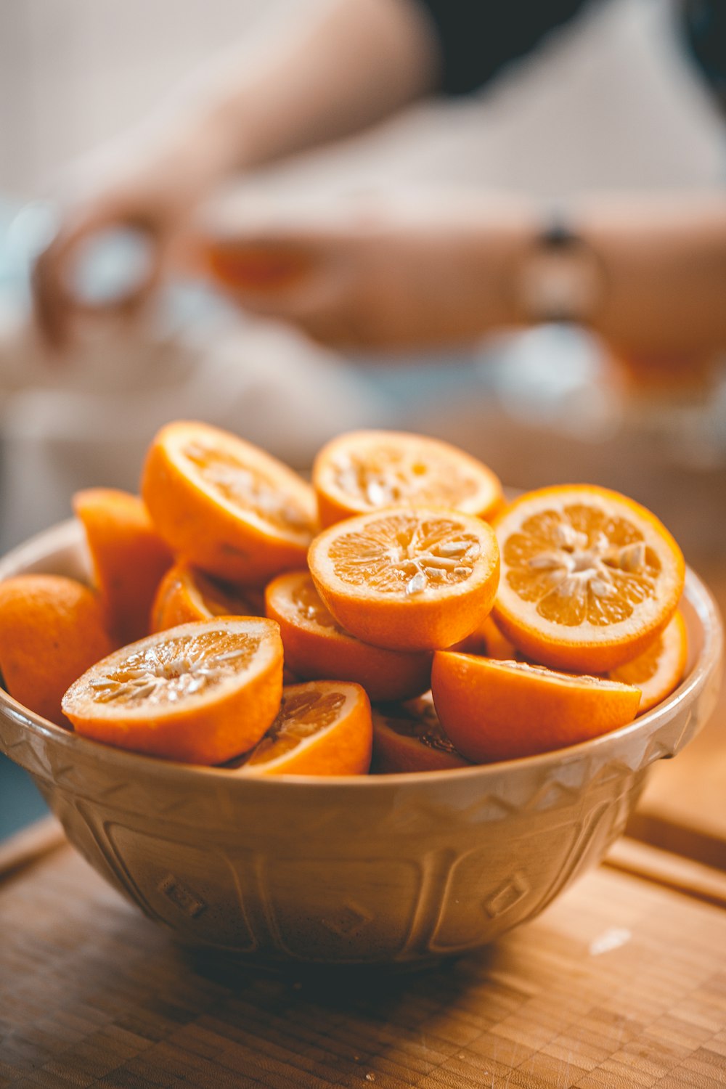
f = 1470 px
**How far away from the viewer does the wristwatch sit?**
0.823 metres

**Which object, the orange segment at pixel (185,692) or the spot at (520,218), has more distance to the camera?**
the spot at (520,218)

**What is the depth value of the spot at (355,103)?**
0.953 metres

